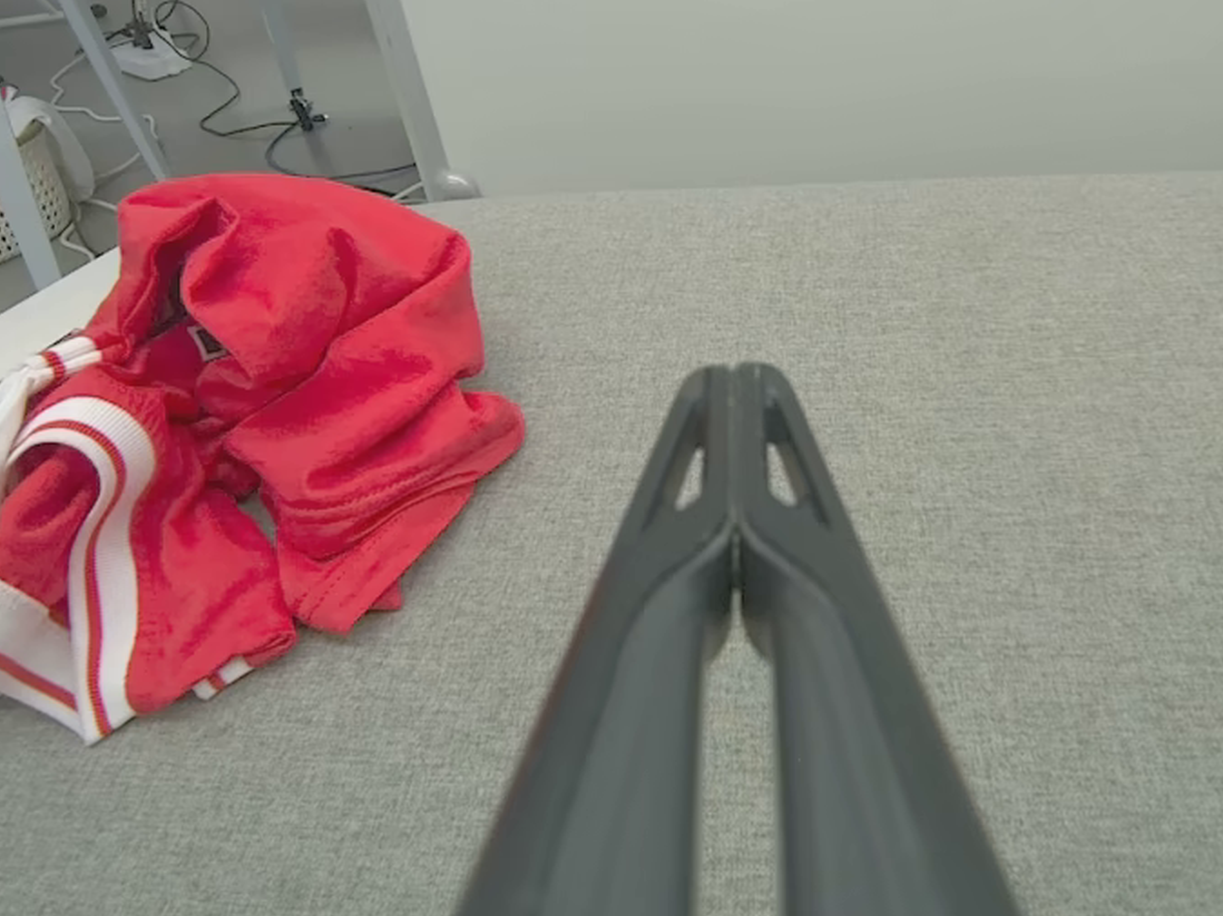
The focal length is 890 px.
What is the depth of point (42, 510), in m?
0.23
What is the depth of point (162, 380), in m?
0.27
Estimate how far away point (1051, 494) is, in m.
0.26
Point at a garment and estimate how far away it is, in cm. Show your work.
Location: (287, 341)
Edge pixels: (122, 722), (383, 197)
Span in pixels = √((383 - 122)² + (722 - 197)²) = 586 px
Actual span ≈ 17.3 cm
Distance = focal length · actual span / span in pixels = 890 · 17.3 / 586 = 26.3 cm
